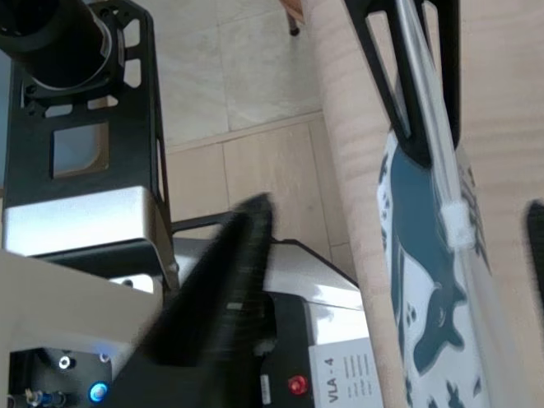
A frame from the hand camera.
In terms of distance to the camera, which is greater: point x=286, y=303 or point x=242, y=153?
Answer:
point x=242, y=153
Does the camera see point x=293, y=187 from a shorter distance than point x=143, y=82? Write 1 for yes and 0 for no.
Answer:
0
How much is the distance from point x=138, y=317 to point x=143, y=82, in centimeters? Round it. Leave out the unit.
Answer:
26
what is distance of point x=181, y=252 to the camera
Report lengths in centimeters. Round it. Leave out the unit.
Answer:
93
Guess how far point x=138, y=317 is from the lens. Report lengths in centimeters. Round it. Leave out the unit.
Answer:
46
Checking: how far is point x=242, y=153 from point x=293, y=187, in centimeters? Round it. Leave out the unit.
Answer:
16
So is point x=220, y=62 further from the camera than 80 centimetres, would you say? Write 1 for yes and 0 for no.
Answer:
1
